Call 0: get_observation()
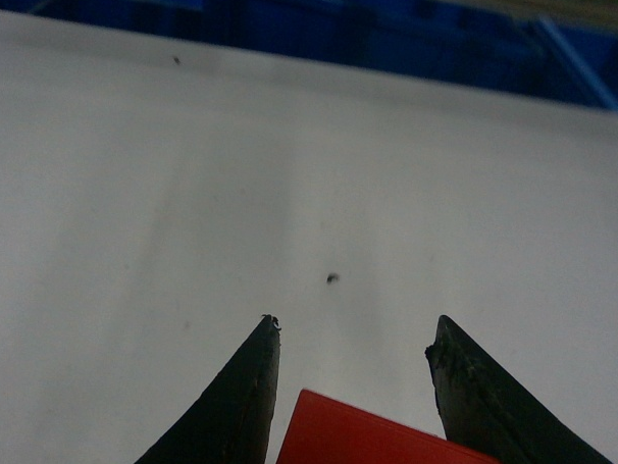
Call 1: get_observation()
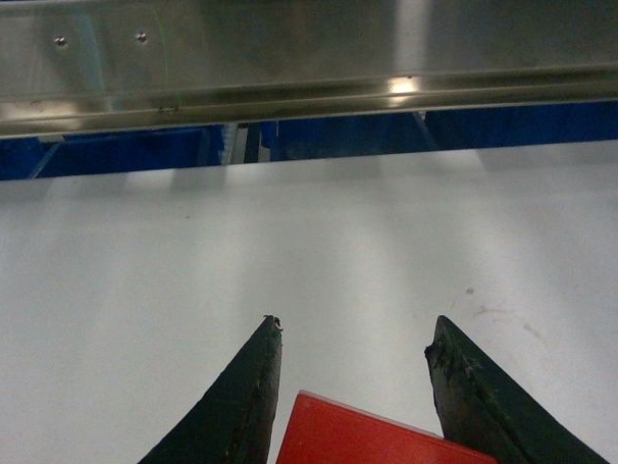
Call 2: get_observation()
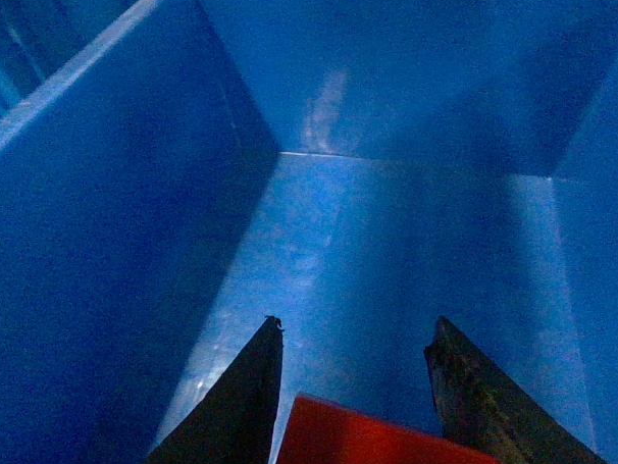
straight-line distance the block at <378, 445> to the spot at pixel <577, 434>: 22.5 cm.
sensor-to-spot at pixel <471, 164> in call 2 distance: 38.7 cm.
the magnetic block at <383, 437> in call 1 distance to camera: 6.7 cm.
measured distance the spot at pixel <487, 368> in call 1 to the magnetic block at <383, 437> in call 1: 2.5 cm.
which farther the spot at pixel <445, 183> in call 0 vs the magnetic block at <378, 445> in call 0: The spot at pixel <445, 183> in call 0.
